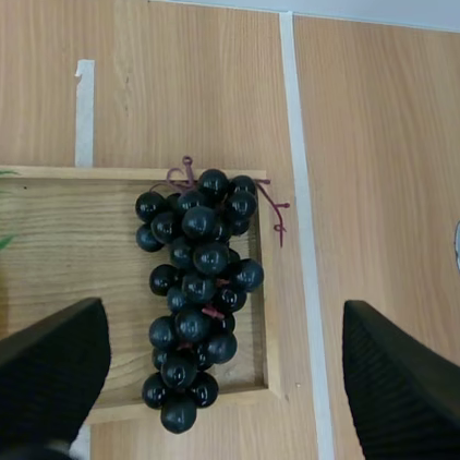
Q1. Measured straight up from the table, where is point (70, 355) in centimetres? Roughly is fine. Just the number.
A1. 21

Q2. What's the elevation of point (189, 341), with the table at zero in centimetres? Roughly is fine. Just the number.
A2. 5

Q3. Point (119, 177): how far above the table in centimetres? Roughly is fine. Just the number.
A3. 2

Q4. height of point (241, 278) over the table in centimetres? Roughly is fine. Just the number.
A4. 6

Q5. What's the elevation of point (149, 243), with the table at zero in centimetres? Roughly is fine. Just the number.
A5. 3

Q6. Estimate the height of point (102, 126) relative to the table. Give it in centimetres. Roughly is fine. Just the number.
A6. 0

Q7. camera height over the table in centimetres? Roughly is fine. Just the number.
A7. 32

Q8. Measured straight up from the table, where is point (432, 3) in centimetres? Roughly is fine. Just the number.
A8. 3

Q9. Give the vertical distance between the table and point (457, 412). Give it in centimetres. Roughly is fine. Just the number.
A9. 26

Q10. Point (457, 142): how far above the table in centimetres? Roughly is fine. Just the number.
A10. 0

